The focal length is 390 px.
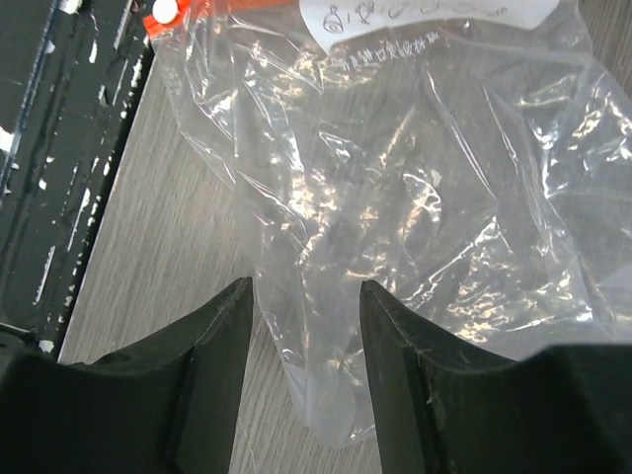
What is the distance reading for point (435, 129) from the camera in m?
0.242

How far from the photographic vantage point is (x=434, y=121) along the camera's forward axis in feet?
0.792

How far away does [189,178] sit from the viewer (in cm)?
24.3

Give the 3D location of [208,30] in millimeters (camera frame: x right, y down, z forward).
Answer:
(-64, -132, 241)

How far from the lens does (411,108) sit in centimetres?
24.1

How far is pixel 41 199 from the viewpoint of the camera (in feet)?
0.797

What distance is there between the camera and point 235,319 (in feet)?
0.383

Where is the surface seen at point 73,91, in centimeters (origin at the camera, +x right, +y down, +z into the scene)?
(-14.9, -9.4, 24.2)

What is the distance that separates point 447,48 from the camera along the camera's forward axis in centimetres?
24.1

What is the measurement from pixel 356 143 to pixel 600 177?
155 mm

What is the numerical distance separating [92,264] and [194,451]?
7.97 inches

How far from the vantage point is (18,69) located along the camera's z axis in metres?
0.239

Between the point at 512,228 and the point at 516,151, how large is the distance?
48 mm

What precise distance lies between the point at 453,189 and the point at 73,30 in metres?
0.258
